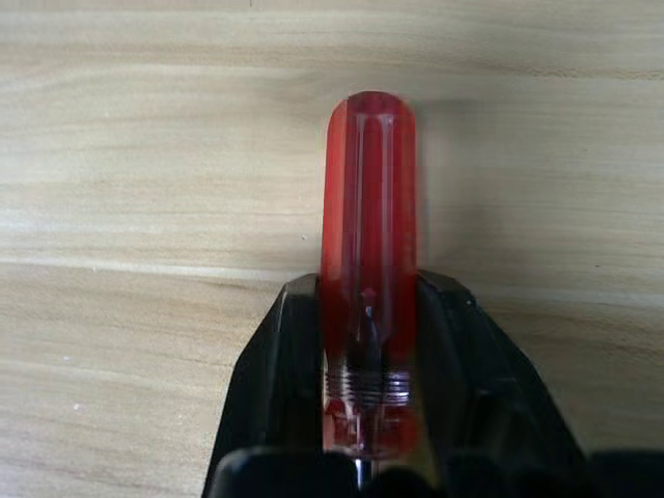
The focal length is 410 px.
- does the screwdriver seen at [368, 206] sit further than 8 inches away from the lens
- No.
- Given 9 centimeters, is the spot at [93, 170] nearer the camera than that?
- No.
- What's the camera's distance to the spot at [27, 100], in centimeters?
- 14 centimeters from the camera.
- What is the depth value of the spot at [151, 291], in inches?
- 5 inches.
